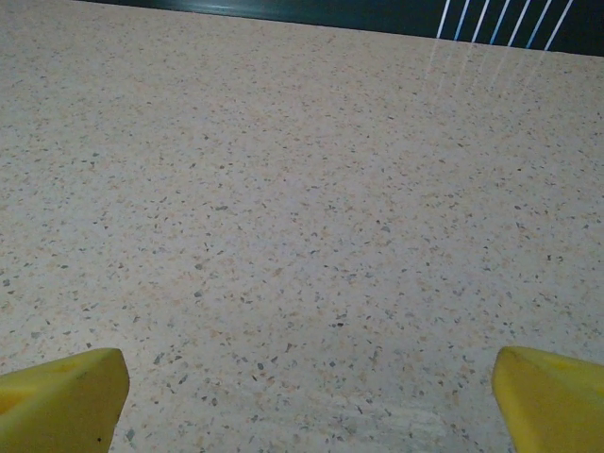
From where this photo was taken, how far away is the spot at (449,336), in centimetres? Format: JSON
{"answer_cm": 18.0}
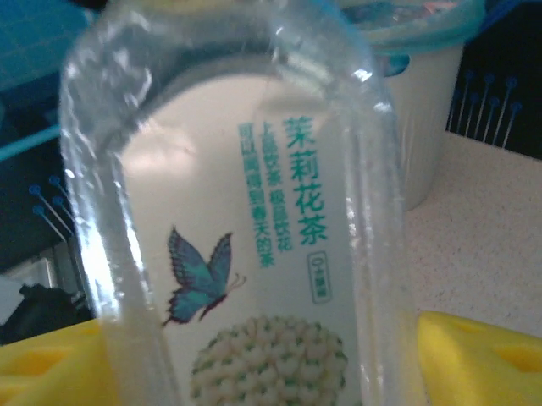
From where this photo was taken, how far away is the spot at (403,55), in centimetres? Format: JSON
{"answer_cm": 35.6}
